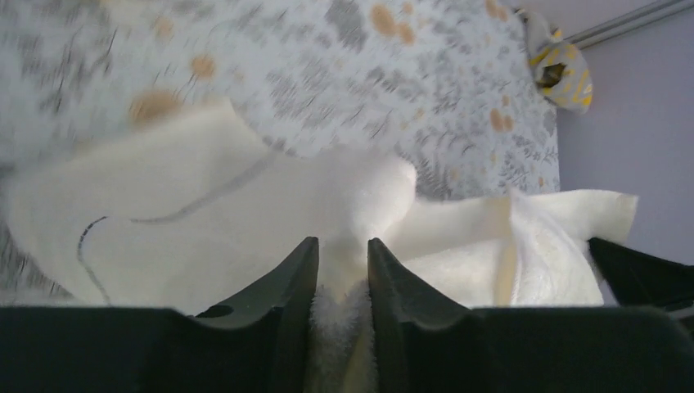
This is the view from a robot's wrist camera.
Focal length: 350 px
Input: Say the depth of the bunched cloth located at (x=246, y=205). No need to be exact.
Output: 11 inches
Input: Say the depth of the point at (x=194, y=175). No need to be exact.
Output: 11 inches
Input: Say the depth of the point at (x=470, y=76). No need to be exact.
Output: 21 inches
